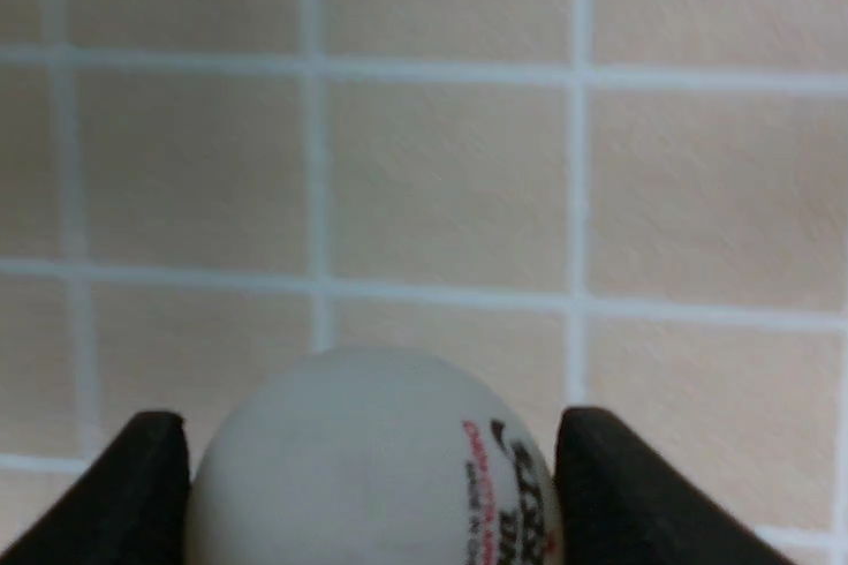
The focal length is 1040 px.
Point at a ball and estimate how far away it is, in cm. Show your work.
Location: (376, 499)
Endpoints: (194, 480), (552, 480)
Size in pixels = 552 − 194 = 358 px
Actual size ≈ 3.5 cm
Depth = focal length × actual size ÷ size in pixels = 1040 × 3.5 ÷ 358 = 10.2 cm
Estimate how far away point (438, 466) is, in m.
0.097
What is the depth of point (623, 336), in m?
0.189
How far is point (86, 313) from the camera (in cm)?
20.2
